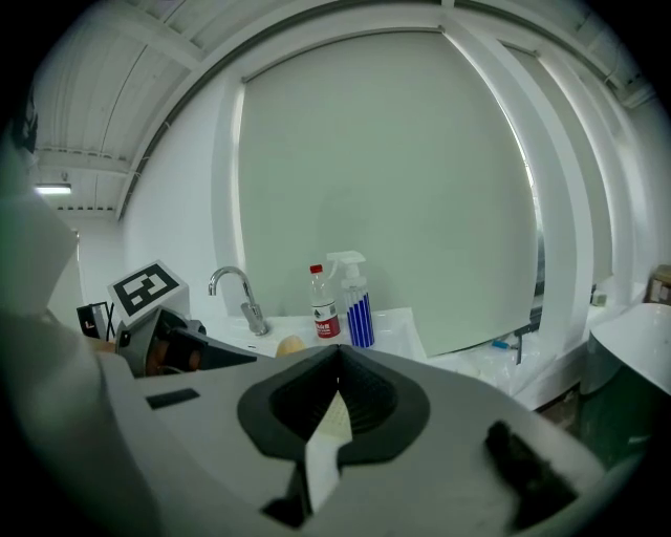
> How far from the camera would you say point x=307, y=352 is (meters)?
0.094 m
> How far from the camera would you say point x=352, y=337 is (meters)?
0.357 m
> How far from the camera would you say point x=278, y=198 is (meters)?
0.710 m
